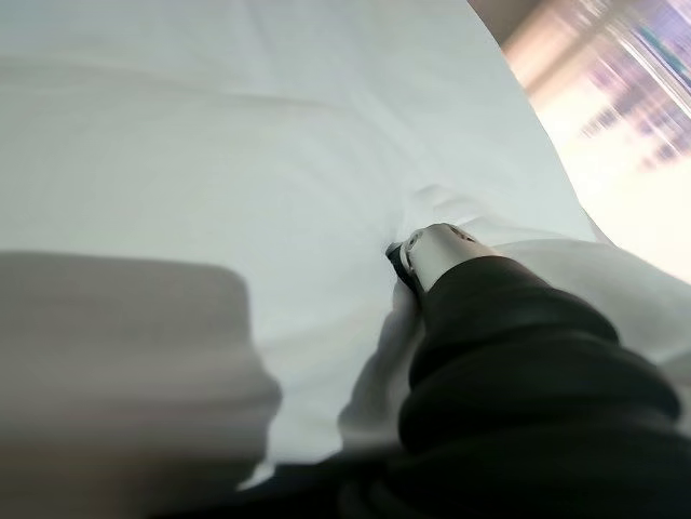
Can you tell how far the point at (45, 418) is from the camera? 0.11 m
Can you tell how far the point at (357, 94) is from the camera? 0.33 m
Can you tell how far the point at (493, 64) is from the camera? 0.52 m
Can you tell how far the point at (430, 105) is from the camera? 0.39 m
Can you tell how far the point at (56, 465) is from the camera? 0.11 m
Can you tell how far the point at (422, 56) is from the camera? 0.43 m
